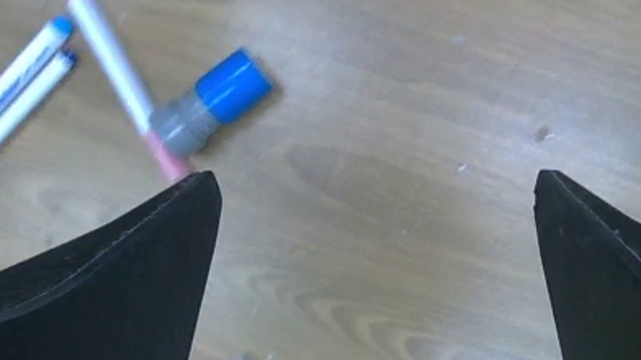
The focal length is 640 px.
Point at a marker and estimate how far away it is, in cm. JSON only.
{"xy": [8, 85], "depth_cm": 34.8}
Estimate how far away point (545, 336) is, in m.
0.328
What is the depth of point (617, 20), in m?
0.342
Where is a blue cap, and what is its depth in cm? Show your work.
Pixel: (234, 85)
Edges: (206, 107), (257, 69)
Size in pixels = √((257 - 206)² + (107 - 69)²) = 64 px
Real size ≈ 3.2 cm
Depth = focal length · real size / size in pixels = 640 · 3.2 / 64 = 32.0 cm
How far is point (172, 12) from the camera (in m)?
0.356
